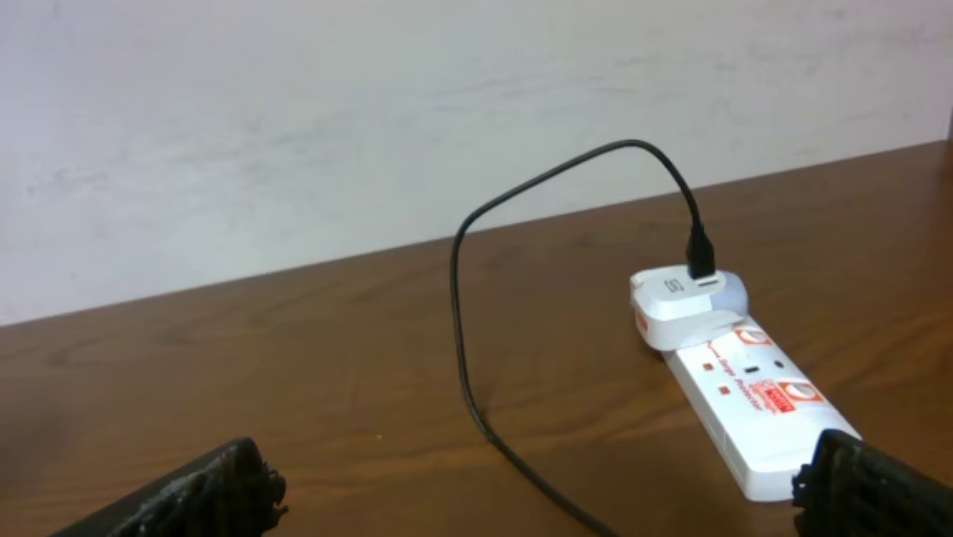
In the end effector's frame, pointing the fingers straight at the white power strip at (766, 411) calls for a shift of 5.0in to the right and 4.2in down.
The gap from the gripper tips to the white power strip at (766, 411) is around 9.1in.
